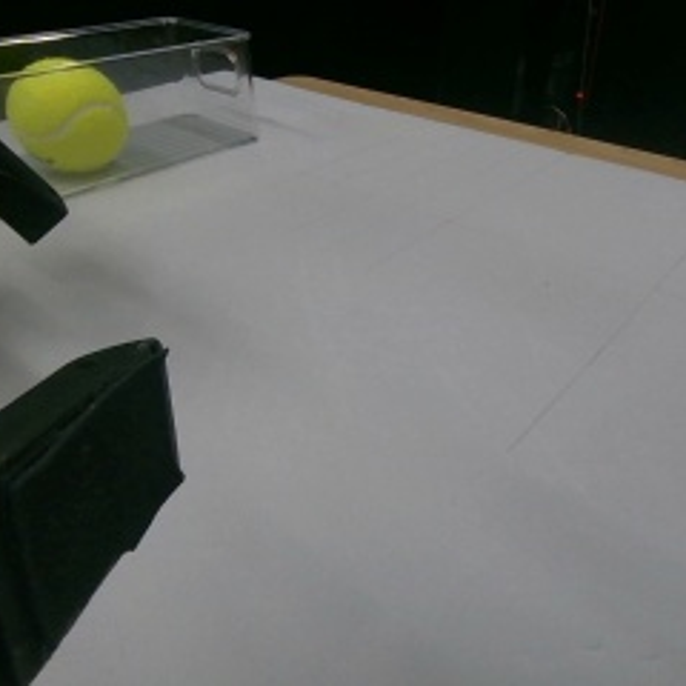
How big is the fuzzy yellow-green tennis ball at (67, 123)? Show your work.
Physical size ≈ 6.0 cm
Edge pixels: (67, 61), (67, 170)
Apparent size = 170 - 61 = 109 px
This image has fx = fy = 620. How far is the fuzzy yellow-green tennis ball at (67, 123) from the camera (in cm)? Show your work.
Depth = focal length · physical size / apparent size = 620 · 6.0 / 109 = 34.1 cm
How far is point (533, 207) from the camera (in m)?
0.371
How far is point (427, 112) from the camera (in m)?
0.545
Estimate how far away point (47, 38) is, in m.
0.401
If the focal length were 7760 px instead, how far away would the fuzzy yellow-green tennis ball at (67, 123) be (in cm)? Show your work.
Depth = focal length · physical size / apparent size = 7760 · 6.0 / 109 = 427.2 cm
